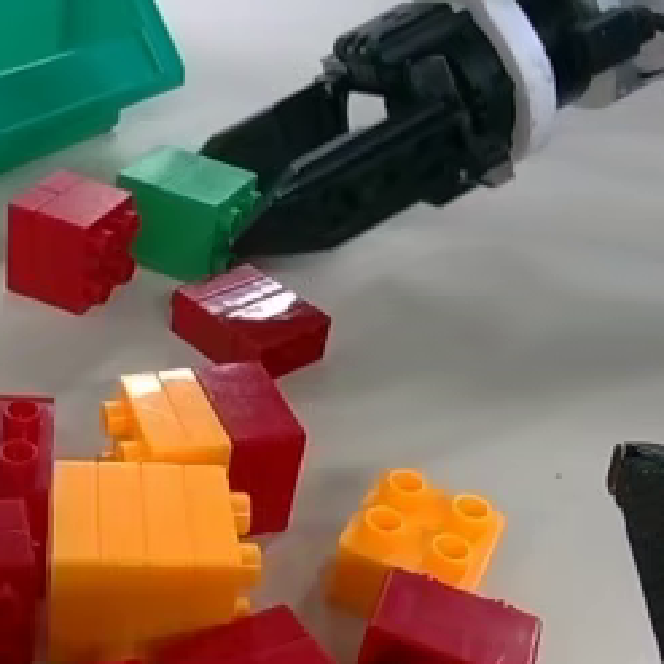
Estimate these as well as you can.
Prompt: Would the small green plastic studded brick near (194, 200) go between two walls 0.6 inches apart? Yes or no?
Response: no

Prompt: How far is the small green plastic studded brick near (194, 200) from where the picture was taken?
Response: 13.6 inches

